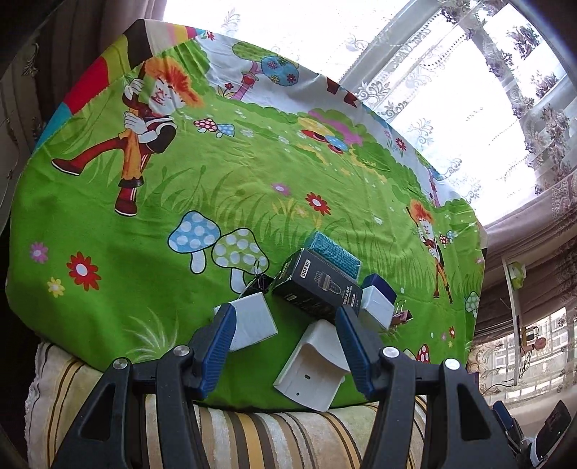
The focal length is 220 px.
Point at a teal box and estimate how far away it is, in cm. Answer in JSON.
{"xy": [335, 254], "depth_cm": 24.0}
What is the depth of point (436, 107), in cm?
45.3
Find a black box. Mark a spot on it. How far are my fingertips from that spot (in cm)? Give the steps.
Where the fingertips would meet: pixel (284, 307), depth: about 13.1 cm
Black box: pixel (317, 289), depth: about 19.6 cm
Ahead = object depth - fingertip depth = 19.6 - 13.1 = 6.5 cm
Right of the fingertips: about 3.0 cm
Down from the fingertips: about 0.1 cm
Straight-line distance = sqrt(ahead^2 + right^2 + down^2) = sqrt(6.5^2 + 3.0^2 + 0.1^2) = 7.2 cm
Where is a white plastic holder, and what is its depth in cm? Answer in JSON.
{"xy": [314, 368], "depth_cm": 20.1}
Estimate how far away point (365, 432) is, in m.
0.149
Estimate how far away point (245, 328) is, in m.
0.149
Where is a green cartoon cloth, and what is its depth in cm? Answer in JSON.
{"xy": [216, 188], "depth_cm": 23.8}
